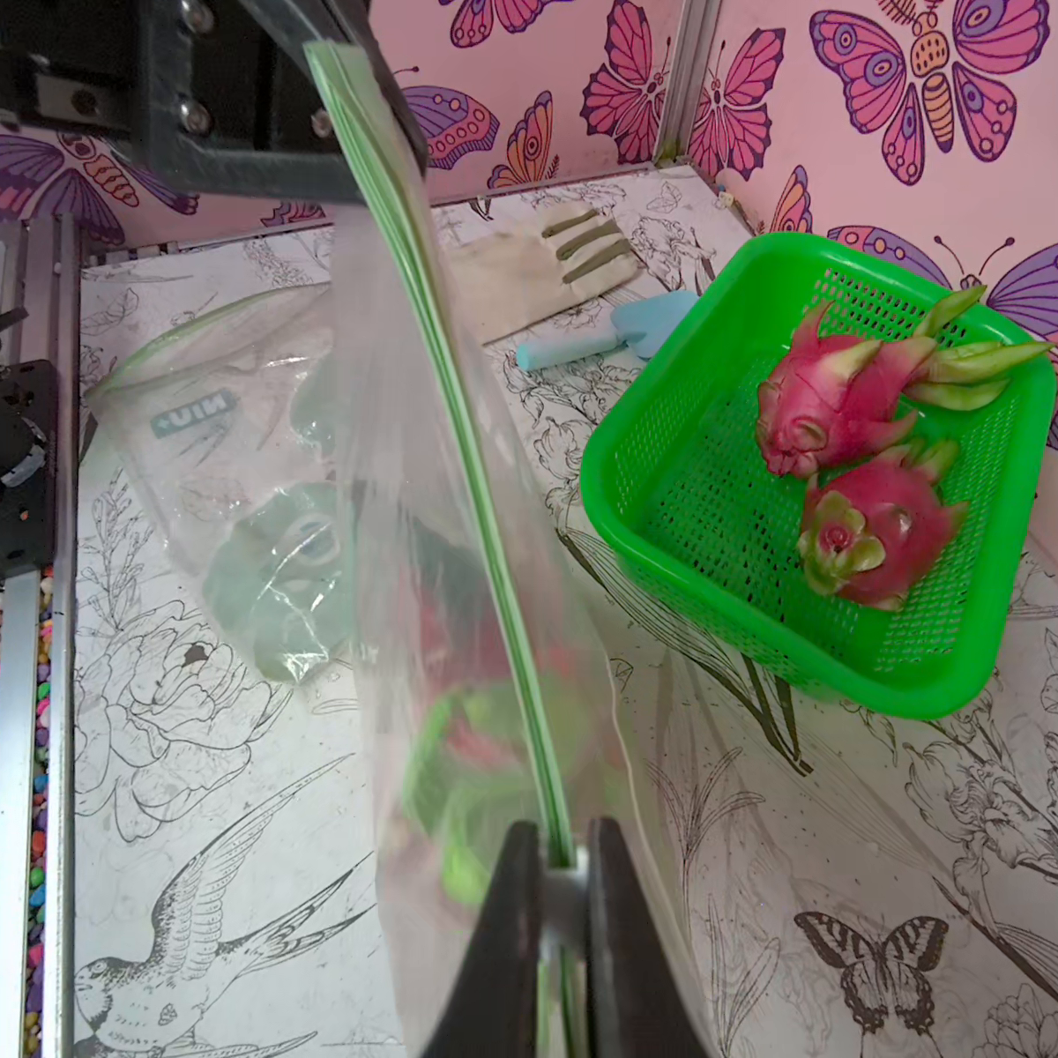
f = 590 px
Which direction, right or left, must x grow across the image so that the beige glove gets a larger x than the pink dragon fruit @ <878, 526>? Left
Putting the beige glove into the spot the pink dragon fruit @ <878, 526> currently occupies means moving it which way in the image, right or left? Right
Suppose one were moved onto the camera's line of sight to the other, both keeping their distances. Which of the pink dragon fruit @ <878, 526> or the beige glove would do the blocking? The pink dragon fruit
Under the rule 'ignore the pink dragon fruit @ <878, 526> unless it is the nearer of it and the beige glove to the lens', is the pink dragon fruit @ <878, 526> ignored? No
